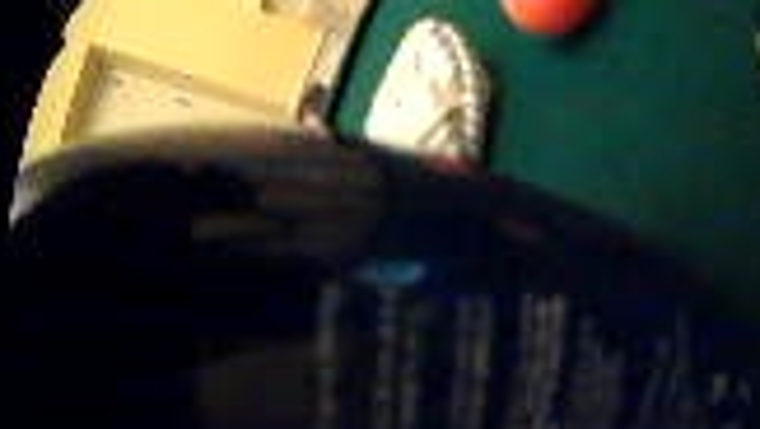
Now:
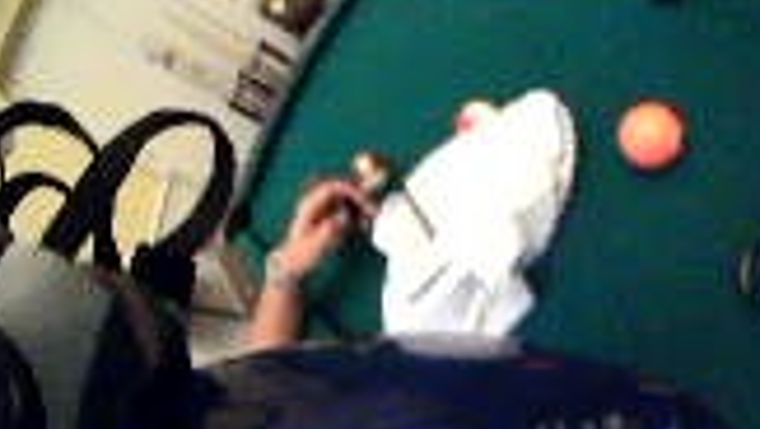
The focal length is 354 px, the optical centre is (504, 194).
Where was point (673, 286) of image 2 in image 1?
[676, 184]
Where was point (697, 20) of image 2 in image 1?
out of view
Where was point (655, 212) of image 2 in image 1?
[606, 84]
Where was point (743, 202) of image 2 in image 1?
out of view
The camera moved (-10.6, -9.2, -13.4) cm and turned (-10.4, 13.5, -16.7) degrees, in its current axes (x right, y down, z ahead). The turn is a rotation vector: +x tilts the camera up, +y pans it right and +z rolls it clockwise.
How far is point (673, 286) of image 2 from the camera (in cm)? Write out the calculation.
Same point in image 1: (676, 184)
Lens distortion: too large to triangulate
Estimated depth ≈ 27.7 cm
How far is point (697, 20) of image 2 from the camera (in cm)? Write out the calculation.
Same point in image 1: out of view, so can't triangulate
Estimated depth ≈ 34.2 cm
